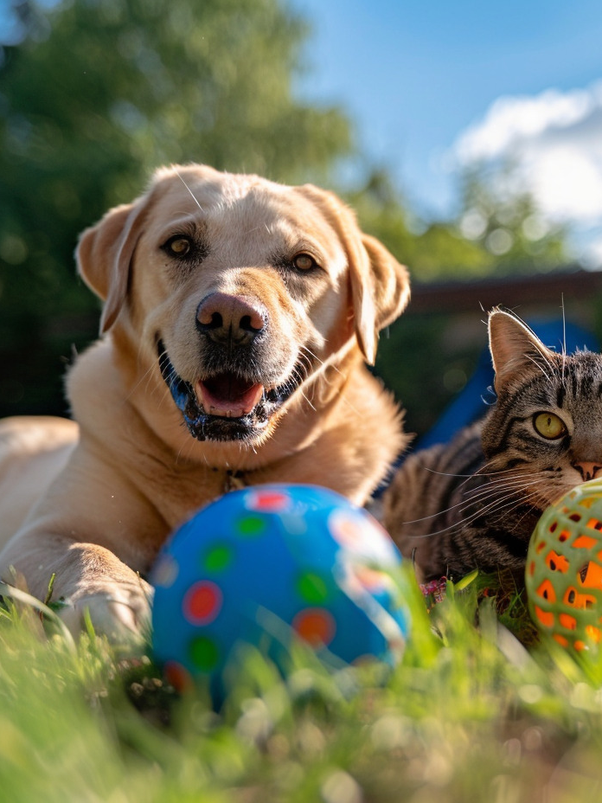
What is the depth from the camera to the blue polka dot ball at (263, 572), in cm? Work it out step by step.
Edges: (150, 611), (409, 611)
Actual size across the line of sight ~ 8.7 cm
Size in the image = 409 - 150 = 259 px
Focal length ~ 980 px
Distance from the camera = focal length * actual size / size in the image = 980 * 8.7 / 259 = 32.9 cm
